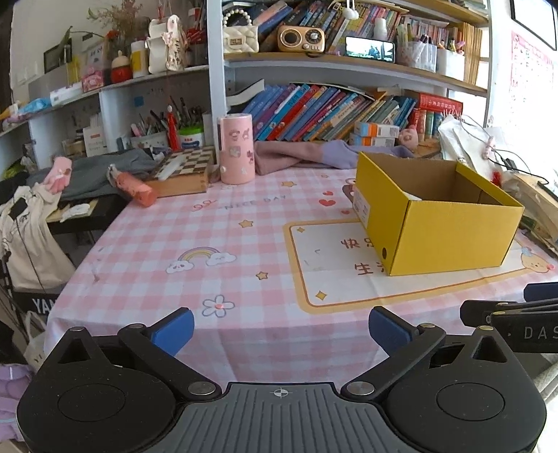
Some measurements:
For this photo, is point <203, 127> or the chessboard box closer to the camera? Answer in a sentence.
It's the chessboard box.
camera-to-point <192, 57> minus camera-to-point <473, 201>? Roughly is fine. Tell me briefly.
Around 275 millimetres, I think.
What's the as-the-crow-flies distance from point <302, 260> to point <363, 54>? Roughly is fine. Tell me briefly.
approx 659 millimetres
